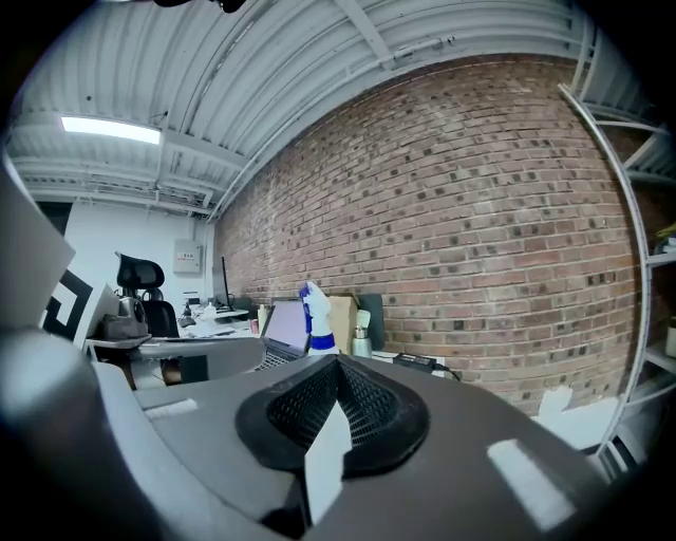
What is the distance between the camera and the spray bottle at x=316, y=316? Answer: The spray bottle at x=316, y=316 sits 19.9 centimetres from the camera.
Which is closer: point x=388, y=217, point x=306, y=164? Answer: From the camera's viewpoint, the closer of point x=388, y=217 and point x=306, y=164 is point x=388, y=217.
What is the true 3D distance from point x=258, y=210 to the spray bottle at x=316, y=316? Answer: The segment joining point x=258, y=210 and the spray bottle at x=316, y=316 has a length of 163.1 centimetres.
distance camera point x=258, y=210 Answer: In camera coordinates, point x=258, y=210 has a depth of 146.1 centimetres.
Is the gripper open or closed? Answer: Can't tell for sure
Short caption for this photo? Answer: Workspace beside a brick wall
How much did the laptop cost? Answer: I can't tell the laptop's price from a photo.
